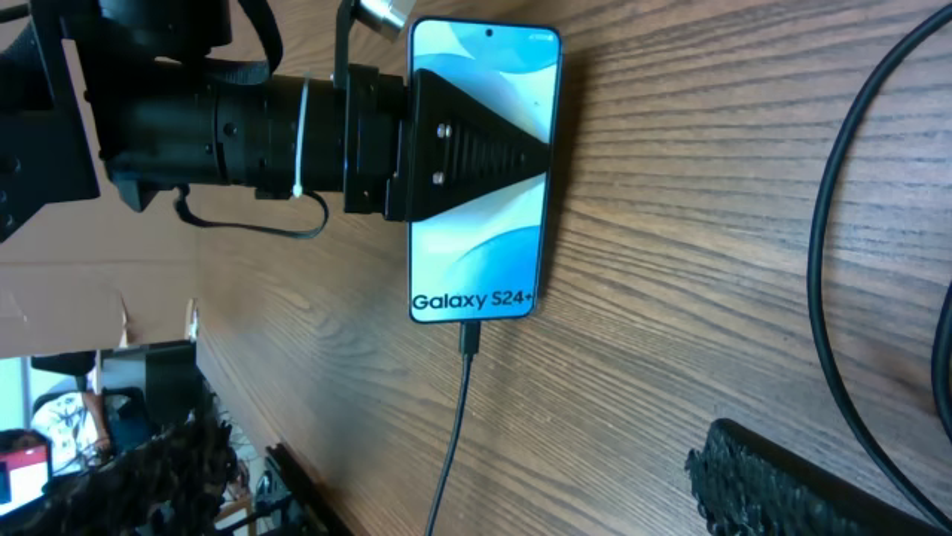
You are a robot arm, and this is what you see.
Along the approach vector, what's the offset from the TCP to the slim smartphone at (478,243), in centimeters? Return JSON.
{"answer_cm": 17.7}
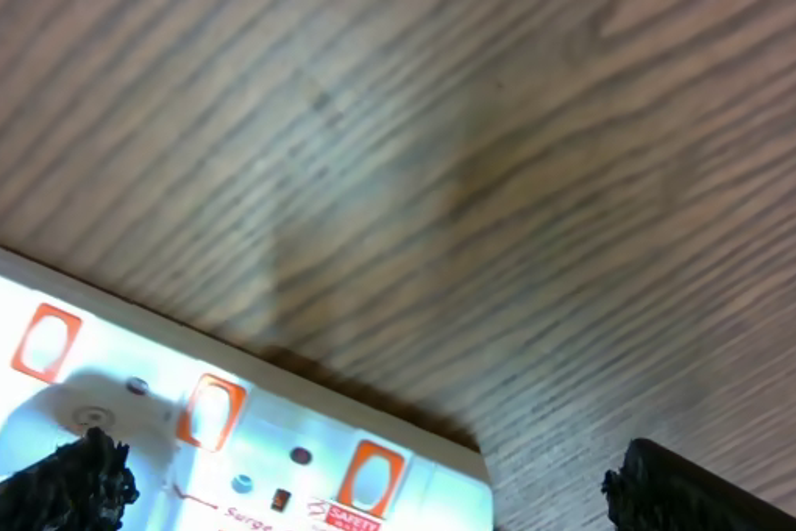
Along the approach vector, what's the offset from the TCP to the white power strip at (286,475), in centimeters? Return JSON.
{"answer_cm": 4.5}
